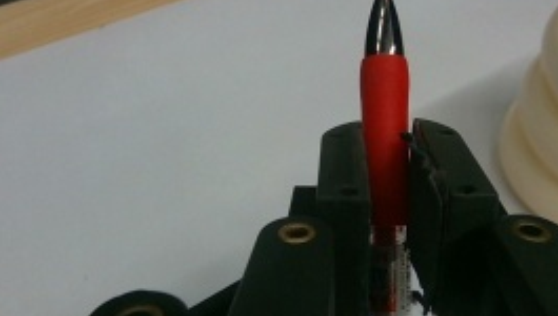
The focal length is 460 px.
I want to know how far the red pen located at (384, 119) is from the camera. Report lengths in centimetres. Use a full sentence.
In this image, the depth of the red pen located at (384, 119) is roughly 9.1 cm.

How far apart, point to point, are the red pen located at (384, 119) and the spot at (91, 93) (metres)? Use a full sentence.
The direct distance between the red pen located at (384, 119) and the spot at (91, 93) works out to 0.256 m.

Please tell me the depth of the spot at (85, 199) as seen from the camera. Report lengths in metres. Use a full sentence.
Measured from the camera, the spot at (85, 199) is 0.258 m away.

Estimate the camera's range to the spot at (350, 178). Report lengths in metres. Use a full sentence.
The spot at (350, 178) lies at roughly 0.079 m from the camera.

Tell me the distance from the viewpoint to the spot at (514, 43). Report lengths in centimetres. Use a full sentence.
Along the camera's viewing axis, the spot at (514, 43) is 30.3 cm out.

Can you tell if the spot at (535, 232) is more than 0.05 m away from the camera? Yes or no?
yes

